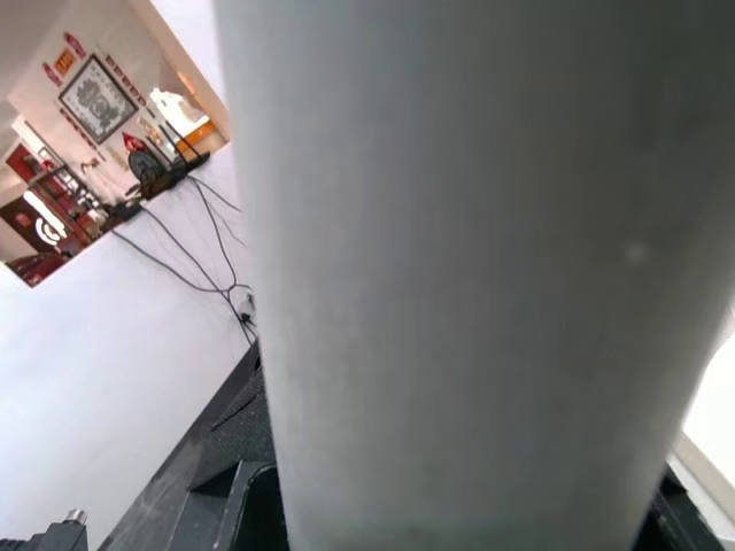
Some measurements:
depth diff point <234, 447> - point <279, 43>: 0.9 in
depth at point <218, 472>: 2.7 in
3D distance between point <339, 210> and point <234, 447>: 1.7 in
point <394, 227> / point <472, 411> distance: 0.9 in
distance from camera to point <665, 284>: 1.8 in
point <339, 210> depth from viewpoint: 1.9 in
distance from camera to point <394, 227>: 1.8 in
